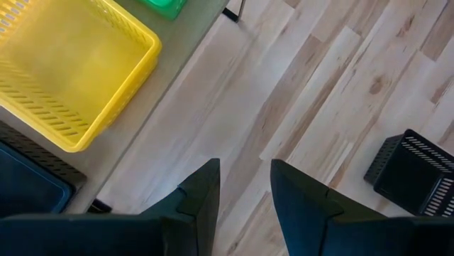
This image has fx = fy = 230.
For alignment with the black basket @ 410,171, is a rightward move of the end effector required?
Yes
Does the yellow basket @ 79,49 appear on the left or right relative to the tool tip?
It's left for the yellow basket @ 79,49.
Report the distance the yellow basket @ 79,49 lies ahead of the fingertips along the gripper's heading.
0.156 meters ahead.
